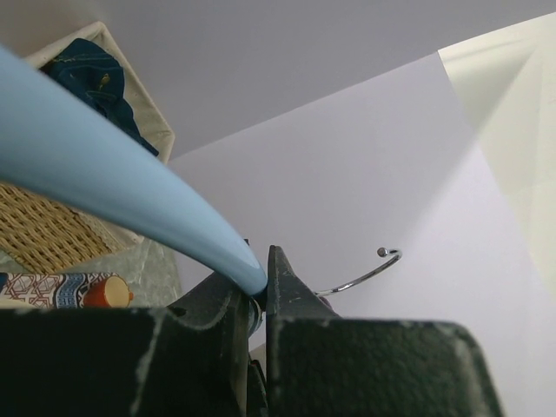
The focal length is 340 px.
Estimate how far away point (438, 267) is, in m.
0.86
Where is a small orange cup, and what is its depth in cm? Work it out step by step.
Location: (110, 293)
Edges: (88, 291), (130, 291)
Apparent span = 130 - 88 = 42 px
Physical span ≈ 6.8 cm
Depth = focal length * physical span / apparent span = 340 * 6.8 / 42 = 55.0 cm
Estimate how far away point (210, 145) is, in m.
1.05
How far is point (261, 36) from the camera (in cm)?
72.2
